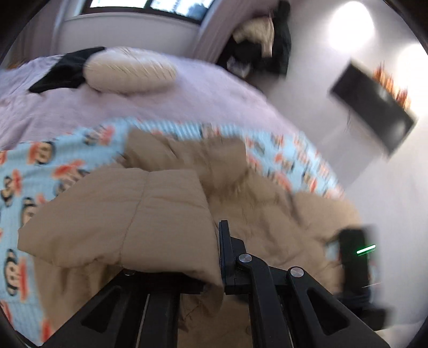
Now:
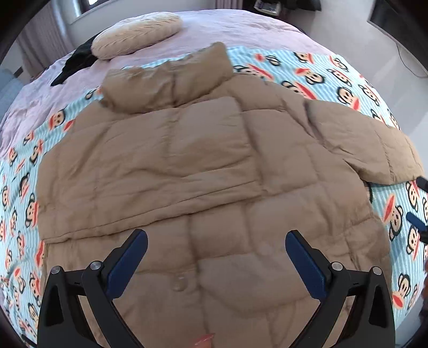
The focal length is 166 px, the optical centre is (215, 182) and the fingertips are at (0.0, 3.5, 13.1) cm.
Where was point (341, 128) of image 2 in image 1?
[309, 210]
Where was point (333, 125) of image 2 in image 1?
[306, 209]
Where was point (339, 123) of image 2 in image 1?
[308, 206]
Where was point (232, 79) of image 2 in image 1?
[248, 176]
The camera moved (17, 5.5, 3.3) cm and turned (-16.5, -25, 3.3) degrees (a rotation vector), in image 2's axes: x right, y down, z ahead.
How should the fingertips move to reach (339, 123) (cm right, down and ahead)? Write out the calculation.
Match in image 1: (308, 206)
Lens distortion: too large to triangulate
Depth: about 21.2 cm
Right of the camera: about 21.3 cm
Down from the camera: about -10.2 cm
Offset = (right, down, depth) - fingertips = (21.3, -10.2, 21.2) - (0.0, 3.5, 13.1) = (21.3, -13.7, 8.1) cm
Between the fingers? no
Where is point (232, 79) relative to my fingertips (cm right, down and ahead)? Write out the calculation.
Match in image 1: (248, 176)
Lens distortion: large, but it mostly cancels out here
With the camera's turn undone = (248, 176) rotated by (16.5, 25, -3.3) degrees = (341, 113)
Parallax in x = 341 - 232 = 109 px
Pixels from centre = 341 - 215 = 126 px
Depth = (focal length * move right - pixels from centre * move ahead) / parallax = (166 * 17 - 126 * 3.3) / 109 = (2822 - 415.8) / 109 = 2406.2 / 109 = 22.1 cm
Right of the camera: about 2.5 cm
Down from the camera: about -16.2 cm
Offset = (right, down, depth) - fingertips = (2.5, -16.2, 22.1) - (0.0, 3.5, 13.1) = (2.5, -19.7, 9.0) cm
Between the fingers? no
